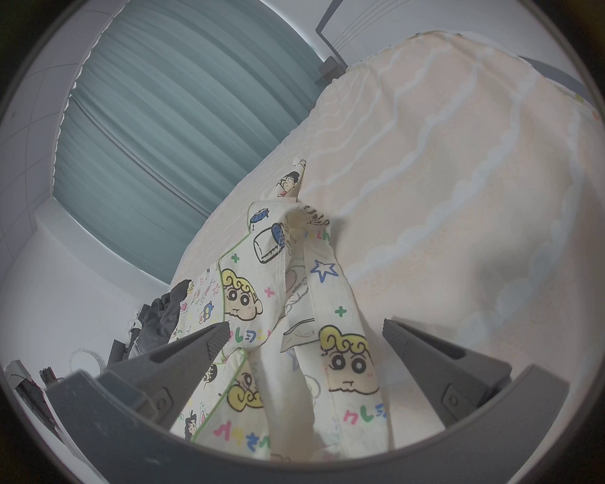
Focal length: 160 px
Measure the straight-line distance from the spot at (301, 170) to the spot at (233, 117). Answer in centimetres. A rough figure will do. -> 131
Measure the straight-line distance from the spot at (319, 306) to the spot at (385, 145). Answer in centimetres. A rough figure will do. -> 21
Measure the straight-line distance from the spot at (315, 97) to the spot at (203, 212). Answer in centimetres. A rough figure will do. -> 151
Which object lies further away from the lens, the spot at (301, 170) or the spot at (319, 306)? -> spot at (301, 170)
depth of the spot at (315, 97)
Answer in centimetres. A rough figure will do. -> 109
